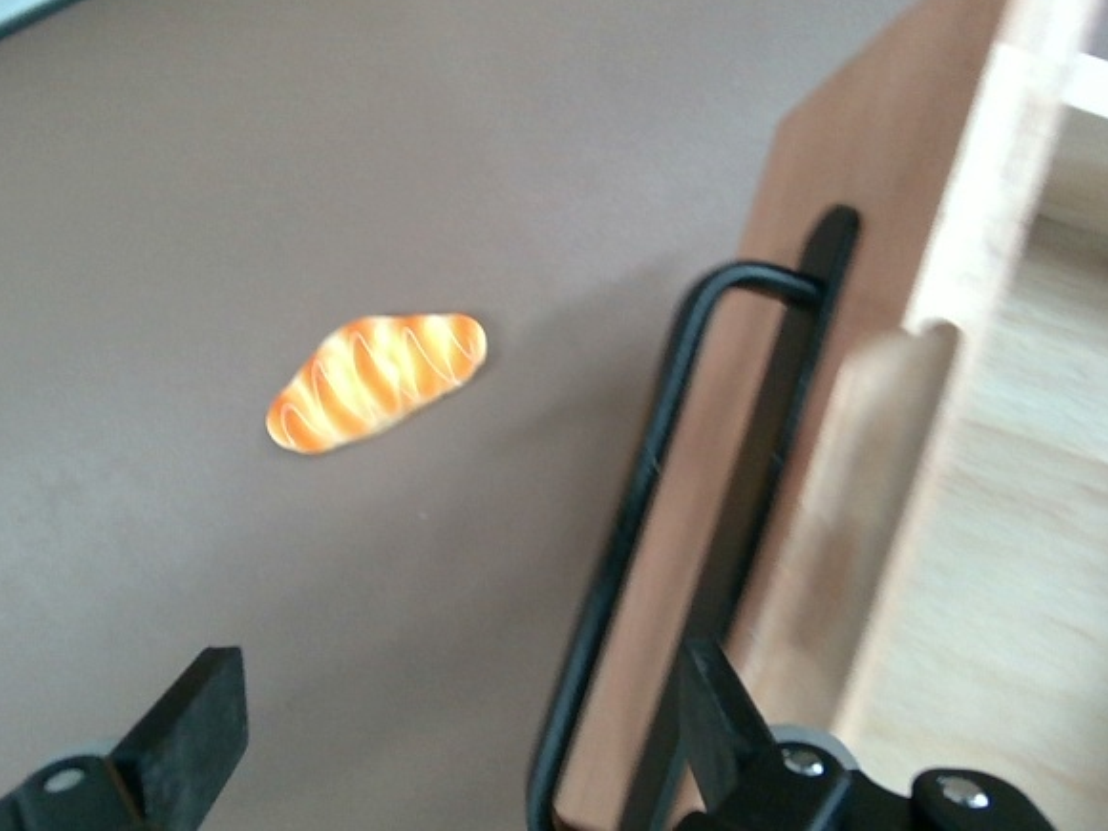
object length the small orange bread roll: 0.132 meters
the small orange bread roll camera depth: 0.413 meters
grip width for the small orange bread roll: 0.061 meters
